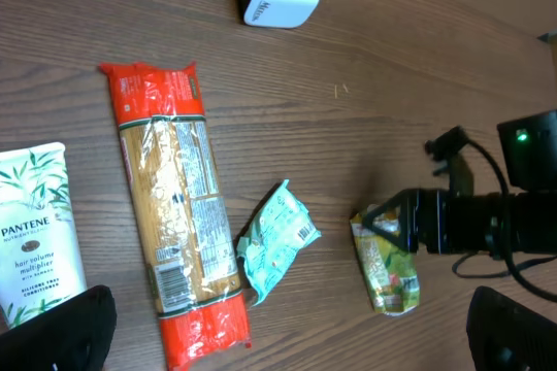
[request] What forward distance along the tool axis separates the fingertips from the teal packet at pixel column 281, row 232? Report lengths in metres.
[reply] 0.243
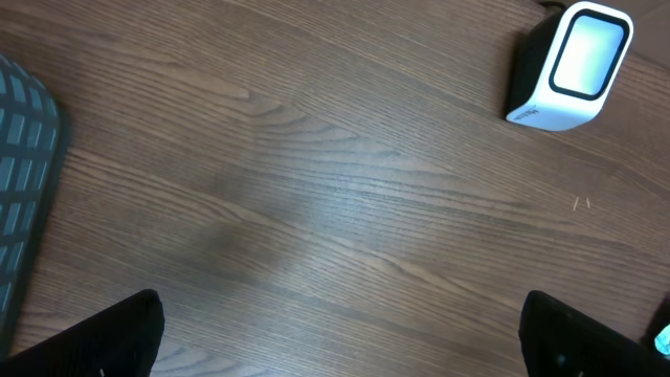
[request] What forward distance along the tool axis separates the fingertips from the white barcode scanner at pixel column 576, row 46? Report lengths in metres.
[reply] 0.319
